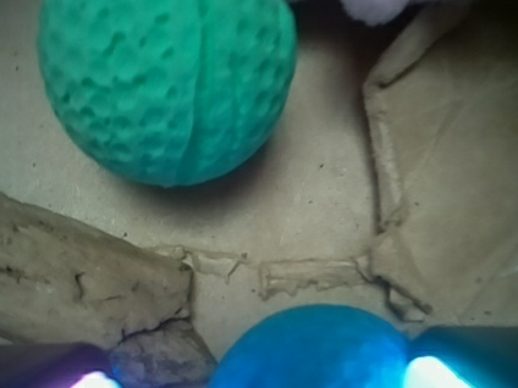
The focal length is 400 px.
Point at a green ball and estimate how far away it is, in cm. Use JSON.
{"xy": [166, 38], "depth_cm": 4.8}
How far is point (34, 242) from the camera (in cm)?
6.5
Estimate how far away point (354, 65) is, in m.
0.09
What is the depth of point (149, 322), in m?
0.07
